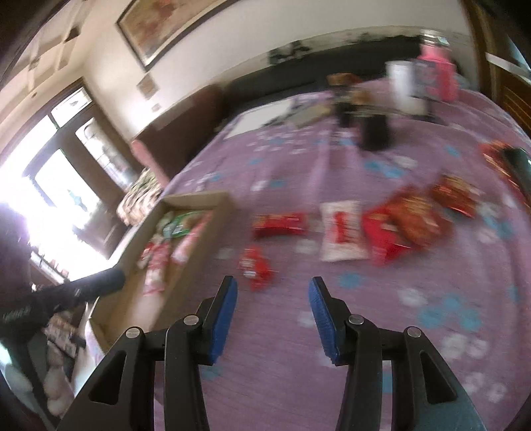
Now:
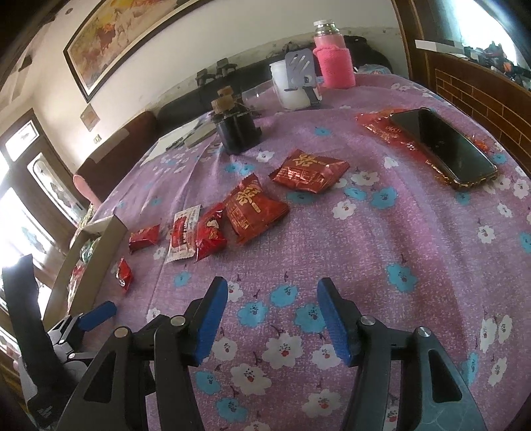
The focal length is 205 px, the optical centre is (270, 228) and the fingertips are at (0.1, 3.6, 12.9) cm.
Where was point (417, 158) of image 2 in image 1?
[520, 199]
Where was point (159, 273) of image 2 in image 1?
[311, 270]
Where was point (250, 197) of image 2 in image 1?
[424, 208]
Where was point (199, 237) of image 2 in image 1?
[376, 239]
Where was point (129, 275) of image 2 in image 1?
[269, 268]
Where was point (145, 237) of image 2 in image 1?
[289, 225]
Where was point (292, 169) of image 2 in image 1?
[449, 188]
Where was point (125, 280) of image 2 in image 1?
[261, 273]
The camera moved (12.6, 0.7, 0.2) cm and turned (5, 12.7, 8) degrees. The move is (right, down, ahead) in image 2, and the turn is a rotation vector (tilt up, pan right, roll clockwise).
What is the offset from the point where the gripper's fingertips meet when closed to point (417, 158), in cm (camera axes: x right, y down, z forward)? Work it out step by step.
Match in image 1: (520, 199)
Lens distortion: too large to triangulate
Depth ~ 16.4 cm
Right of the camera ~ 15.2 cm
Down from the camera ~ -7.2 cm
From the fingertips = (right, down, depth) - fingertips = (15.2, -7.2, 16.4) - (0.1, 3.6, 12.9) = (15.1, -10.8, 3.5) cm
Between the fingers? no
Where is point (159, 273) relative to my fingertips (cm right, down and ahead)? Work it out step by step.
Match in image 1: (311, 270)
Lens distortion: too large to triangulate
Depth ~ 19.3 cm
Right of the camera ~ -12.0 cm
Down from the camera ~ 4.8 cm
From the fingertips = (right, down, depth) - fingertips = (-12.0, 4.8, 19.3) - (0.1, 3.6, 12.9) = (-12.1, 1.2, 6.4) cm
Between the fingers? no
